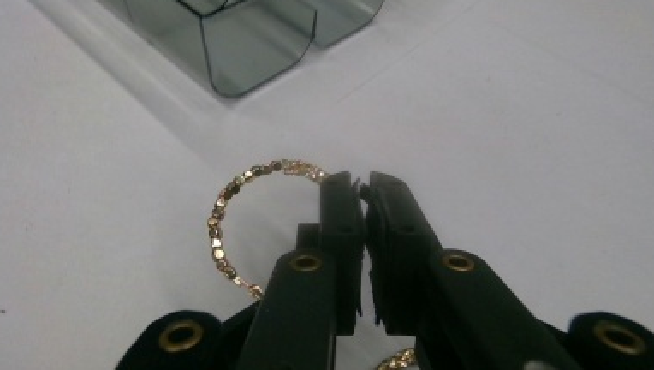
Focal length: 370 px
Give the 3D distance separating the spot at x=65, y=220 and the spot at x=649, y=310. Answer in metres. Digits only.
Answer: 0.216
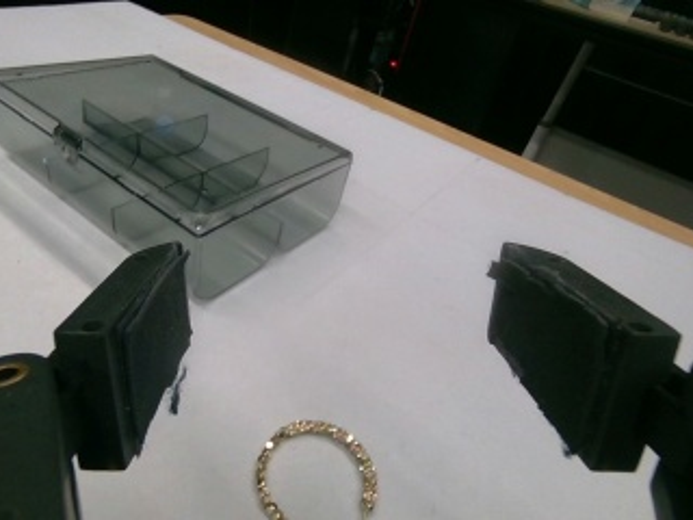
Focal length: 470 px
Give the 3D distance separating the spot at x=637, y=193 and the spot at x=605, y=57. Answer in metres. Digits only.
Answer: 0.426
